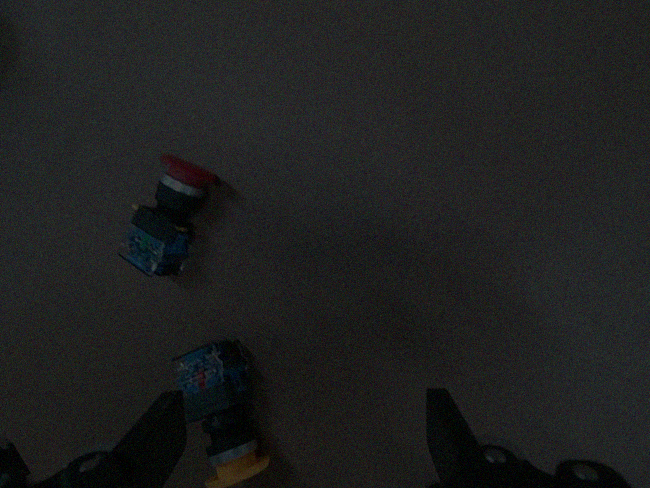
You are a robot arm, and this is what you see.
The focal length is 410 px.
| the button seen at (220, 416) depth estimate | 9.6 inches |
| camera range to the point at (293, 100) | 10.9 inches |
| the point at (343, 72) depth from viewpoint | 10.5 inches |
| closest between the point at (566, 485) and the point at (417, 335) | the point at (566, 485) |
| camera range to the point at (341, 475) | 9.4 inches |
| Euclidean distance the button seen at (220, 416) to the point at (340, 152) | 6.9 inches |
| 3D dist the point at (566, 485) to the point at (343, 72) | 9.6 inches |
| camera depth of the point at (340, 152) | 10.3 inches |
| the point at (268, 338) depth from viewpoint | 10.5 inches |
